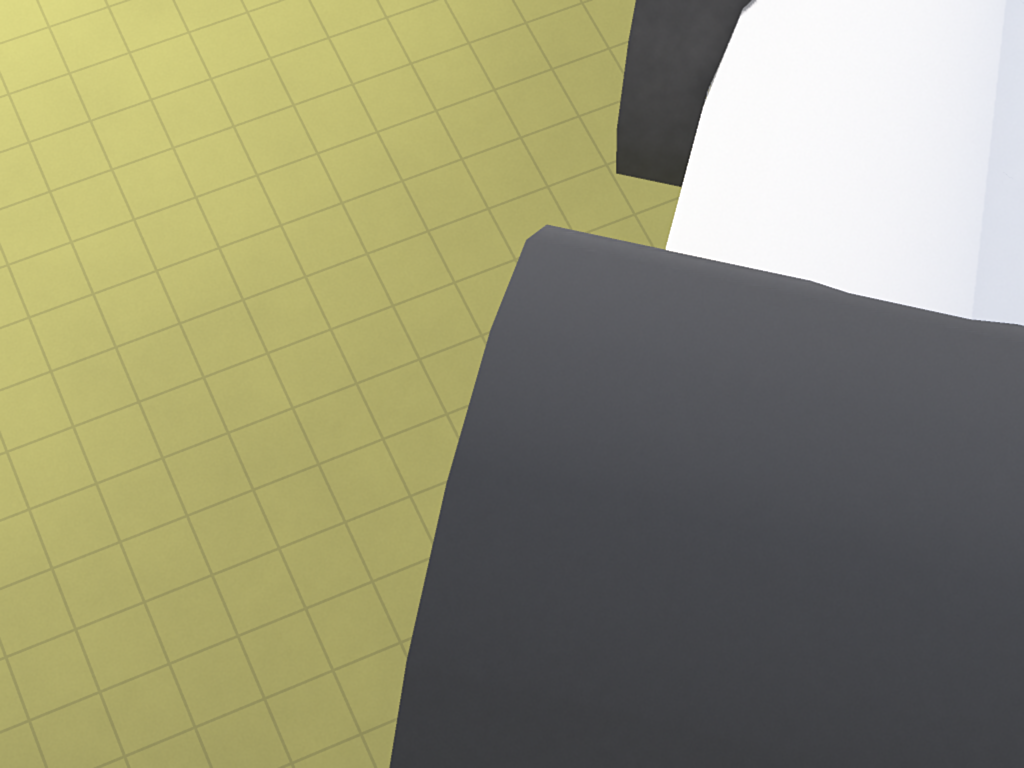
### Hey, which is nearer the camera, the point at <429, 415> or the point at <893, 330>?
the point at <893, 330>

### What's the 3D distance the point at <11, 436> to the point at <877, 395>? Answer in centimeters. No need to be exact. Don't use digits.
thirty-eight centimetres

### I want to know how far the point at <935, 228> is from the camera. Answer in centimeters. No need to be exact. Don't use digits.
thirty-six centimetres

